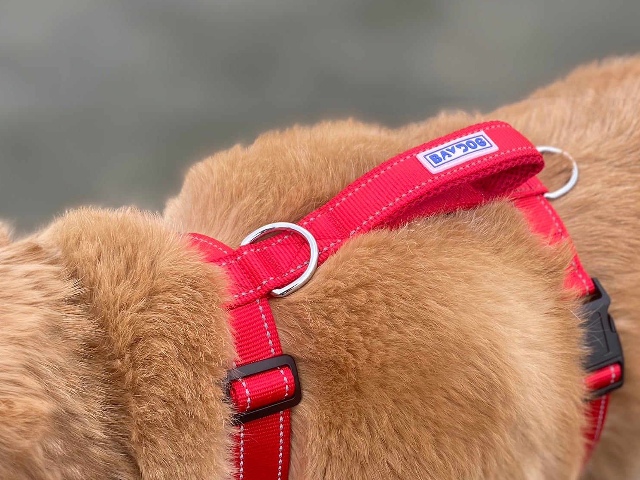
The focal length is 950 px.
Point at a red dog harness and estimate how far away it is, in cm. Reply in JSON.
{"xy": [312, 244], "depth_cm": 43.1}
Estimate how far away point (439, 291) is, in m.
0.43
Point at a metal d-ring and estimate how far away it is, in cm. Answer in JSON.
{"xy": [311, 253], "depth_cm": 43.1}
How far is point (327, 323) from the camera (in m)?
0.42
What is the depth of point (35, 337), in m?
0.39
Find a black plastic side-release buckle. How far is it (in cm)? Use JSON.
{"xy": [601, 337], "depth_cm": 46.3}
